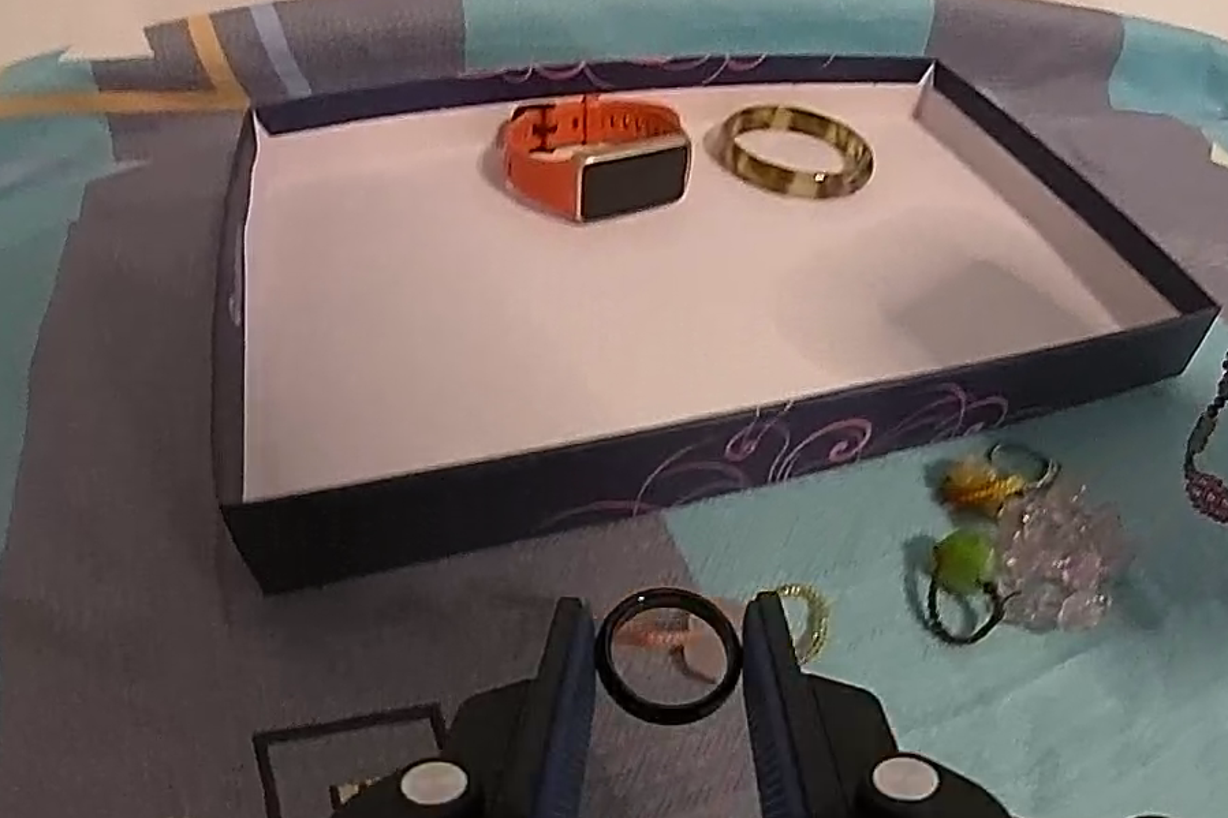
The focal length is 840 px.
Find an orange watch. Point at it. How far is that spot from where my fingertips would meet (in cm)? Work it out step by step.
Where the fingertips would meet: pixel (662, 627), depth ≈ 13.1 cm
Orange watch: pixel (593, 157), depth ≈ 25.9 cm
Forward = object depth - fingertip depth = 25.9 - 13.1 = 12.8 cm
Right of the fingertips ≈ -2.2 cm
Down from the fingertips ≈ -11.5 cm
Distance = √(forward² + right² + down²) = √(12.8² + (-2.2)² + (-11.5)²) = 17.3 cm
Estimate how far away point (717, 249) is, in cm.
27.4
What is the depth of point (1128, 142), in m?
0.394
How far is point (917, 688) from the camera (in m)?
0.172
